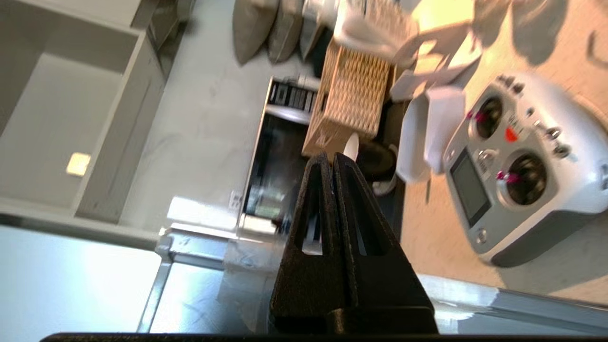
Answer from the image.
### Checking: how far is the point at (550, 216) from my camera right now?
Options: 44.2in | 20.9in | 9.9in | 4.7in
9.9in

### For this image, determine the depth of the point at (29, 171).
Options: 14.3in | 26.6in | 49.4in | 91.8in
49.4in

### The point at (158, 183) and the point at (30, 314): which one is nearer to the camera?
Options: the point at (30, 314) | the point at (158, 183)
the point at (30, 314)

